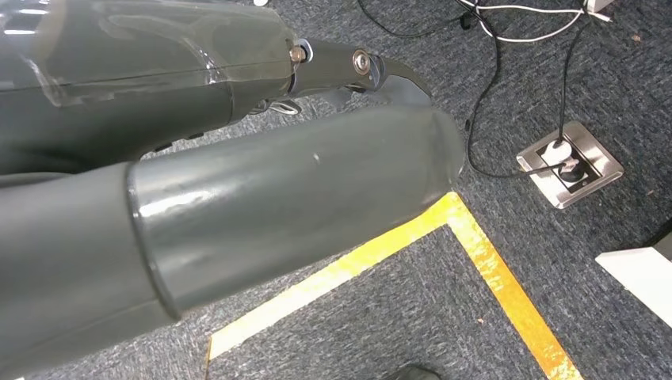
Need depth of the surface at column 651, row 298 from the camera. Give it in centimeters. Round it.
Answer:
~48 cm.
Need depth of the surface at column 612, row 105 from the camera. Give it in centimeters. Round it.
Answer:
~58 cm.
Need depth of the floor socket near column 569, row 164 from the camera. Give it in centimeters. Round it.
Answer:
~56 cm.
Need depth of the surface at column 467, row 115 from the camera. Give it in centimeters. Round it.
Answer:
~65 cm.
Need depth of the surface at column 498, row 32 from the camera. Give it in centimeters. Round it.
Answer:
~67 cm.
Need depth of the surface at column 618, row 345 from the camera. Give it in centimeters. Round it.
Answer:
~51 cm.
